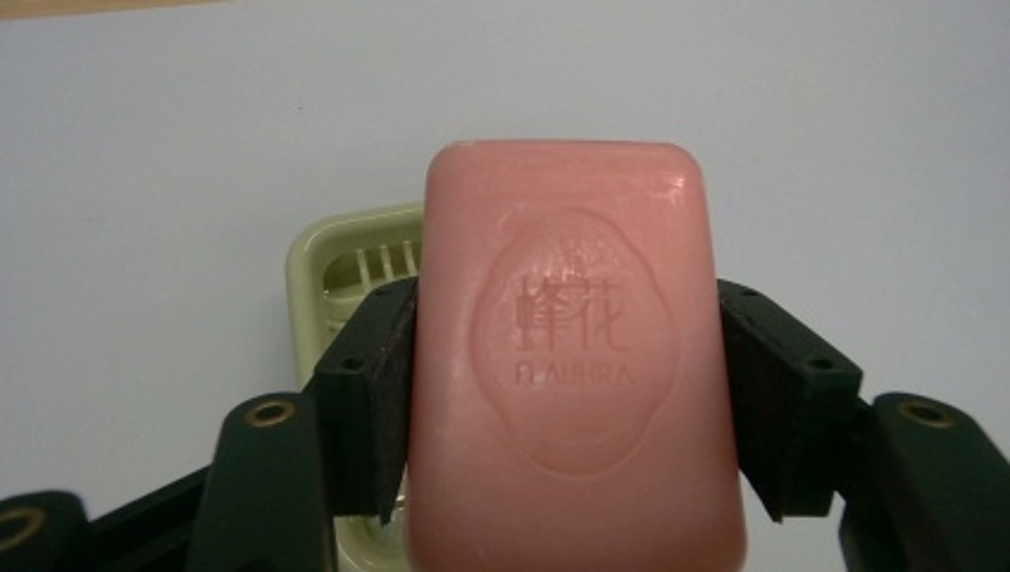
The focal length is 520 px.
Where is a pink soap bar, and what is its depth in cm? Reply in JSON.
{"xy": [572, 458], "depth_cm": 7.5}
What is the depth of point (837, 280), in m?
0.235
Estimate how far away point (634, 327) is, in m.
0.080
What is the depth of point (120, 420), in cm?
17.3
